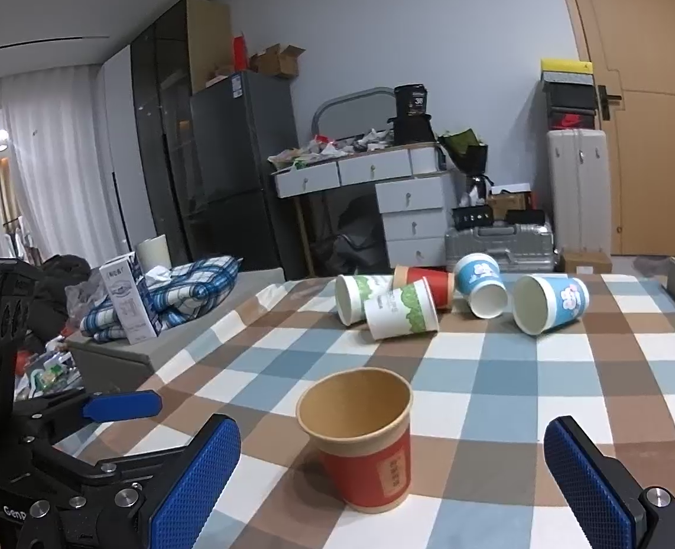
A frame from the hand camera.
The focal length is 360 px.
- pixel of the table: [413, 357]
